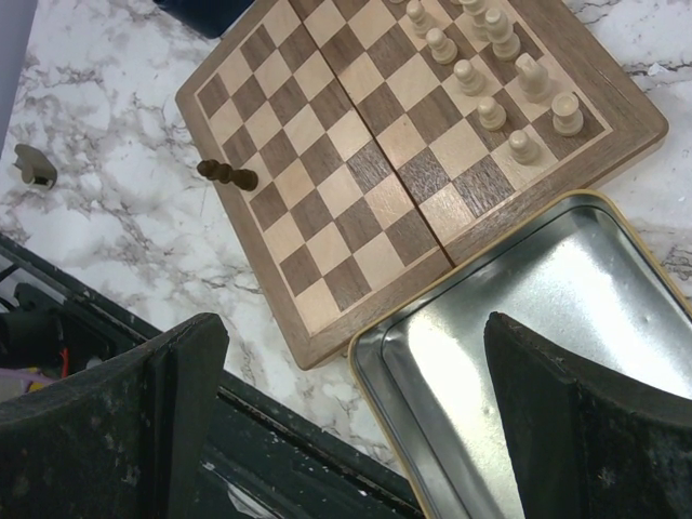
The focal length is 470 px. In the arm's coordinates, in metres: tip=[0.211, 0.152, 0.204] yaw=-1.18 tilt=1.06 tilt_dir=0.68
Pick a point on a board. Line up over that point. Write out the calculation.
Board: pixel (320, 100)
Spot straight below the gripper: (492, 318)
Error right in the image ≈ -0.117 m
Error up in the image ≈ 0.167 m
Image right, in the arm's axes = (cos(yaw), sin(yaw)) = (cos(-1.18), sin(-1.18)) = (0.381, -0.925)
Image up, in the arm's axes = (-sin(yaw), cos(yaw)) = (0.925, 0.381)
Move = error right × image right + error up × image up = -0.117 × (0.381, -0.925) + 0.167 × (0.925, 0.381) = (0.110, 0.172) m
Target = tip + move = (0.211, 0.152) + (0.110, 0.172) = (0.321, 0.324) m
Length of the move = √(0.110² + 0.172²) = 0.204 m
Lined up to begin with (within 0.02 m)? 0.204 ≥ 0.02, so no
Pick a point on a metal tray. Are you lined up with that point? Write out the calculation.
Metal tray: pixel (571, 276)
Spot straight below the gripper: (492, 318)
Error right in the image ≈ 0.052 m
Error up in the image ≈ 0.025 m
Image right, in the arm's axes = (cos(yaw), sin(yaw)) = (cos(-1.18), sin(-1.18)) = (0.381, -0.925)
Image up, in the arm's axes = (-sin(yaw), cos(yaw)) = (0.925, 0.381)
Move = error right × image right + error up × image up = 0.052 × (0.381, -0.925) + 0.025 × (0.925, 0.381) = (0.043, -0.039) m
Target = tip + move = (0.211, 0.152) + (0.043, -0.039) = (0.254, 0.113) m
Length of the move = √(0.043² + (-0.039)²) = 0.058 m
Lined up (within 0.02 m)? 0.058 ≥ 0.02, so no
